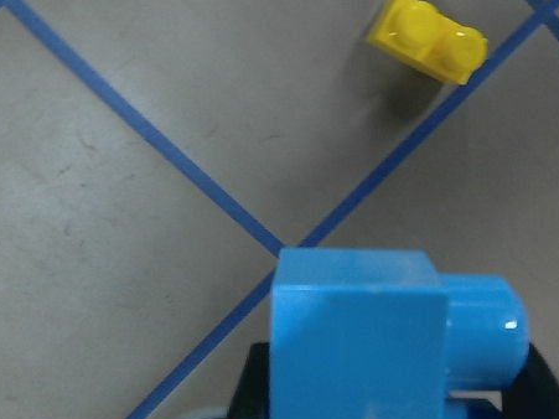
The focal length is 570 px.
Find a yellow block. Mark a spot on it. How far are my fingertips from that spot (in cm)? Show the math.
Where the fingertips would meet: at (397, 367), depth ≈ 16.0 cm
Yellow block: at (412, 31), depth ≈ 32.4 cm
Forward = object depth - fingertip depth = 32.4 - 16.0 = 16.4 cm
Right of the fingertips ≈ 2.1 cm
Down from the fingertips ≈ -13.0 cm
Total distance = √(forward² + right² + down²) = √(16.4² + 2.1² + (-13.0)²) = 21.0 cm
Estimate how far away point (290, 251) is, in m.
0.144
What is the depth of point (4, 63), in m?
0.341
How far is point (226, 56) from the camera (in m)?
0.362
